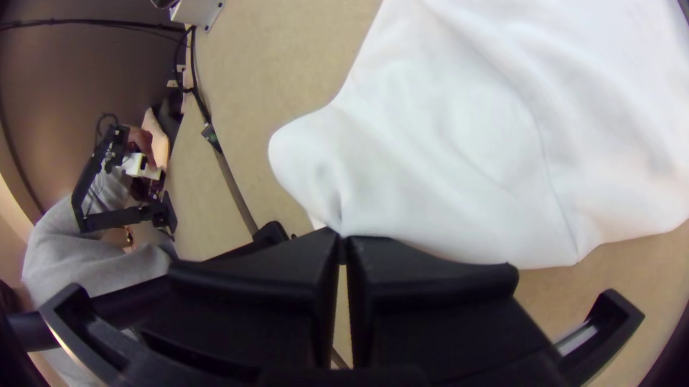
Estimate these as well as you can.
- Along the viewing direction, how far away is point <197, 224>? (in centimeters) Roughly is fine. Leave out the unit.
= 34
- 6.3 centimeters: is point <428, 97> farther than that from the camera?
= Yep.
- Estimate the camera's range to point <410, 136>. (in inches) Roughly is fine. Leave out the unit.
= 5
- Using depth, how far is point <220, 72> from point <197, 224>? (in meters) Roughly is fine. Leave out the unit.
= 0.25
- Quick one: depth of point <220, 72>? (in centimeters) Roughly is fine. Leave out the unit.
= 25
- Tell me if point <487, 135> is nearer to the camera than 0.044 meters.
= Nope.
